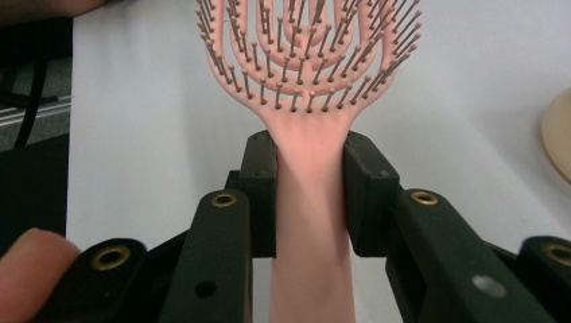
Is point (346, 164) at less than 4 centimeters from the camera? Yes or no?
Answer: No.
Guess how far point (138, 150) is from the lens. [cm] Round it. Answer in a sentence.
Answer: The z-distance from the camera to point (138, 150) is 19 centimeters.
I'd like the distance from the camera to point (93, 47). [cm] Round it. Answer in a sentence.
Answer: The estimated depth of point (93, 47) from the camera is 25 centimeters.
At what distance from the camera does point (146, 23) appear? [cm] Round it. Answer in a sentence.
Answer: Measured from the camera, point (146, 23) is 27 centimeters away.
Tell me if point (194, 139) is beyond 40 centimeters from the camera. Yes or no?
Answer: No.
